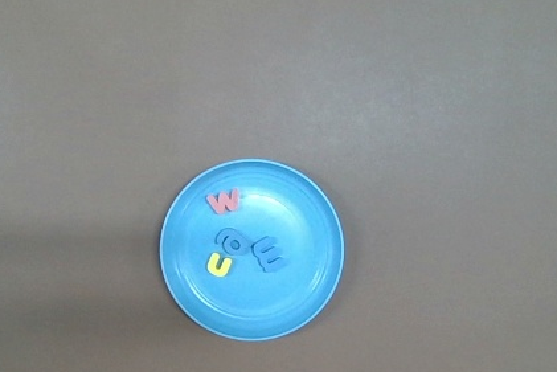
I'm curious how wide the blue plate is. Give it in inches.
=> about 7.7 in
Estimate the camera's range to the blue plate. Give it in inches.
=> about 22.4 in
